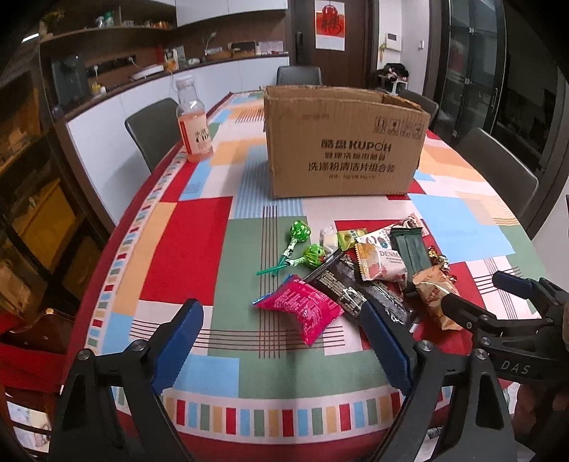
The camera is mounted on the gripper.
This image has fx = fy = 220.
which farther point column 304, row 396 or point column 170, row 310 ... Point column 170, row 310.
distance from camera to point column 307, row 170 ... 28.7 centimeters.
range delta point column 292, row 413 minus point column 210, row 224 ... -15.5 centimeters.
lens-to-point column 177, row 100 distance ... 125.6 centimeters.
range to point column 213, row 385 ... 16.1 centimeters.
